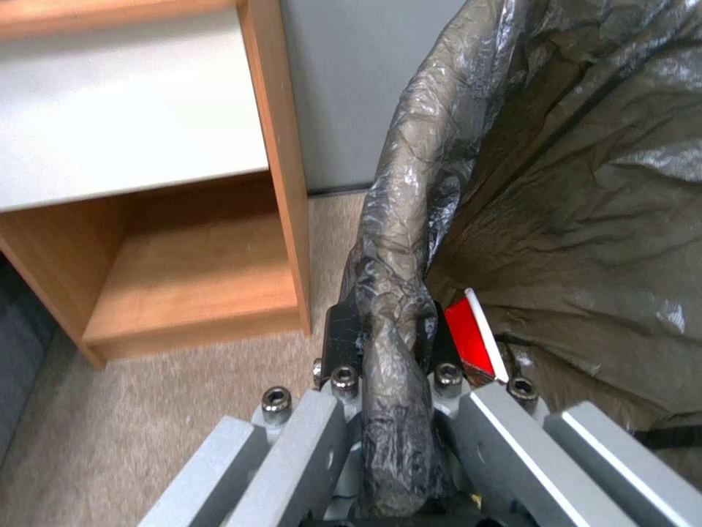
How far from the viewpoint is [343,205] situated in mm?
831

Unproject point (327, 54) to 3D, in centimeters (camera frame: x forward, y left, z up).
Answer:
(68.2, 4.1, 30.6)

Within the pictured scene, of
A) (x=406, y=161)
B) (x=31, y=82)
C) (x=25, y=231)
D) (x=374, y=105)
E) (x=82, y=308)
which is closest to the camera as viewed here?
(x=406, y=161)

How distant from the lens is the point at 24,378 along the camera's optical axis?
605mm

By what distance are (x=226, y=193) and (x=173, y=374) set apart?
12.01 inches

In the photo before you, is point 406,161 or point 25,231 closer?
point 406,161

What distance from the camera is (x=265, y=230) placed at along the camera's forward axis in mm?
701

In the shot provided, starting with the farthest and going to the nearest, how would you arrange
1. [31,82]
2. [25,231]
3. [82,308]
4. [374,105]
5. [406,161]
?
[374,105]
[82,308]
[25,231]
[31,82]
[406,161]

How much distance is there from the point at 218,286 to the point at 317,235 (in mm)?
236

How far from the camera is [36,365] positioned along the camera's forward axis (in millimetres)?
631

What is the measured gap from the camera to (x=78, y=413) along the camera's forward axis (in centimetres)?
58.9

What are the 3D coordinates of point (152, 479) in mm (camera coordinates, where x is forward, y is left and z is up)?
(522, 291, -235)

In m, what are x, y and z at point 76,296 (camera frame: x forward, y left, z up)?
(0.583, 0.450, -0.037)

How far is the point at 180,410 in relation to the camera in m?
0.578

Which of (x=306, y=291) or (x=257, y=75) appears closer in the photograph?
(x=257, y=75)

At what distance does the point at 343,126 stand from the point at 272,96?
1.101 ft

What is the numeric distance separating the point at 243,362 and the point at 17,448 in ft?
1.181

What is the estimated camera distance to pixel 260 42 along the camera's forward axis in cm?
39.1

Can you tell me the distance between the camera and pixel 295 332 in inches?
25.48

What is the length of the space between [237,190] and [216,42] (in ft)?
1.412

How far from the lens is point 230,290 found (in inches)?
24.47

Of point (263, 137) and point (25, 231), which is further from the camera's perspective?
point (25, 231)

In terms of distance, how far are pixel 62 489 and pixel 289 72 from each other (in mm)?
628
